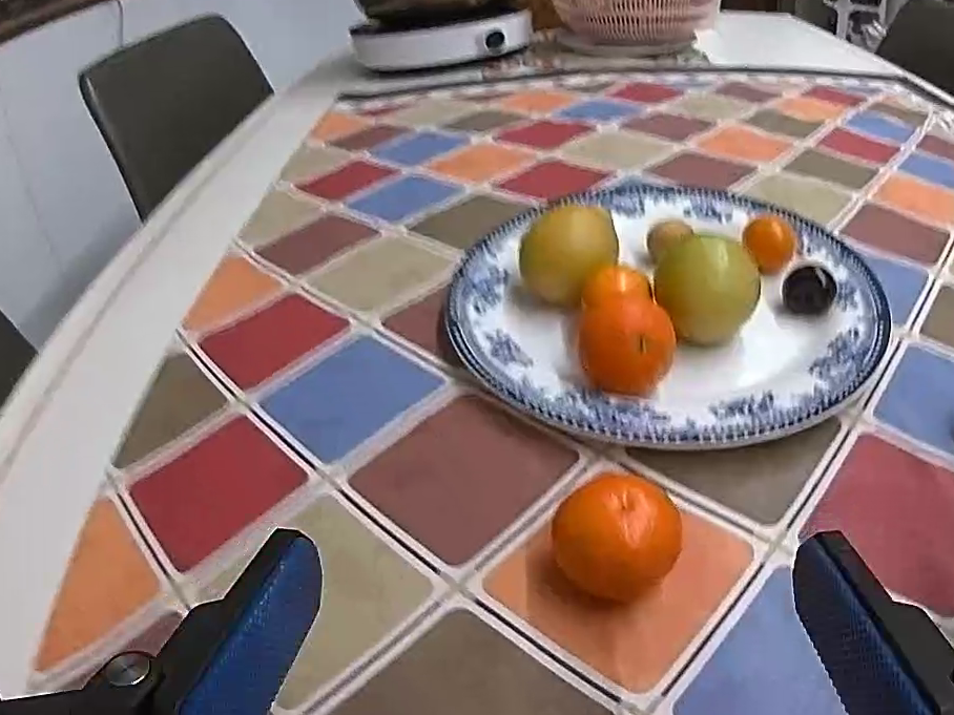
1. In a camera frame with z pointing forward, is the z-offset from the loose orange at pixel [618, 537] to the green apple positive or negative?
positive
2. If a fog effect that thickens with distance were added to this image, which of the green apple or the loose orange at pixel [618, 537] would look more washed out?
the green apple
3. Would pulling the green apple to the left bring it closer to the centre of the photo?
yes
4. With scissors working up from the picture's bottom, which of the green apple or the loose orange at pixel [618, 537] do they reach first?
the loose orange
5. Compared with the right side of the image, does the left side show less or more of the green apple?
less
